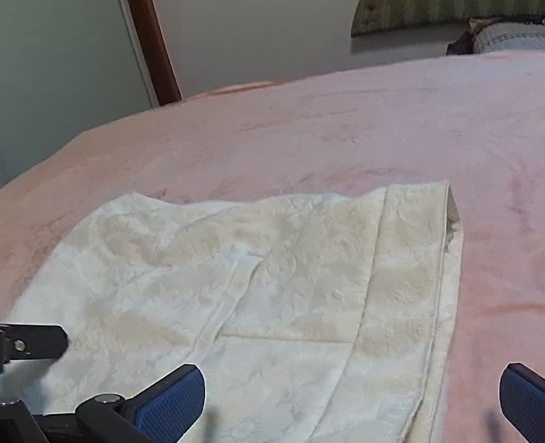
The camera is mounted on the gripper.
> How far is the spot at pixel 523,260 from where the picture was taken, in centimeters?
Around 21.4 cm.
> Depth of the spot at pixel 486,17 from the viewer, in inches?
Around 48.6 in.
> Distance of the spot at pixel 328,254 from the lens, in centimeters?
Around 21.3 cm.
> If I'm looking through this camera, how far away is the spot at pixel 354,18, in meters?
Around 1.414 m.
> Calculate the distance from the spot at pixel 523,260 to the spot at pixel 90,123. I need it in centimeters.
Around 145.0 cm.
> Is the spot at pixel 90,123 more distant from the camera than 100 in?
No.
